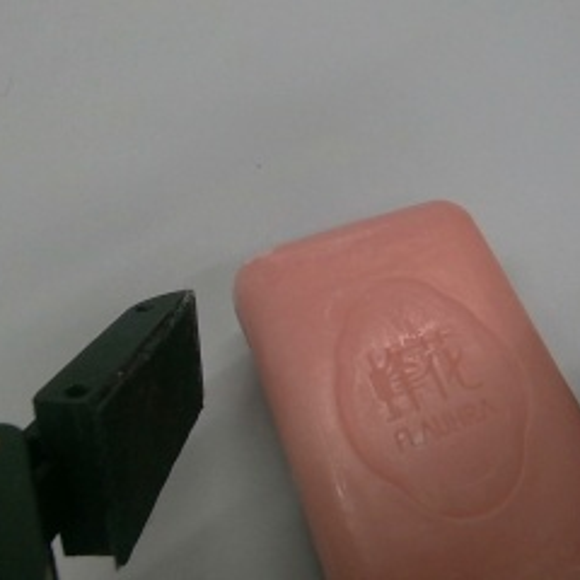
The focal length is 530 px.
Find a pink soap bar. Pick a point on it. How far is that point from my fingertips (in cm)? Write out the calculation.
Where the fingertips would meet: pixel (385, 325), depth ~ 11.4 cm
Pink soap bar: pixel (460, 484), depth ~ 8.4 cm
Ahead = object depth - fingertip depth = 8.4 - 11.4 = -3.0 cm
Right of the fingertips ~ 1.0 cm
Down from the fingertips ~ 2.4 cm
Total distance = sqrt(ahead**2 + right**2 + down**2) = sqrt((-3.0)**2 + 1.0**2 + 2.4**2) = 4.0 cm
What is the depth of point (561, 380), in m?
0.094
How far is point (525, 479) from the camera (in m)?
0.085
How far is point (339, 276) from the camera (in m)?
0.100
